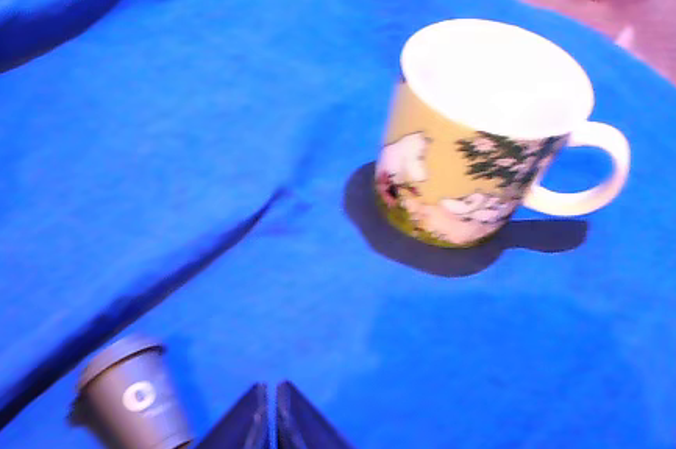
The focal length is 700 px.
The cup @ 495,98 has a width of 10cm.
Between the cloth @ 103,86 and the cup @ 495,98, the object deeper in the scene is the cloth.
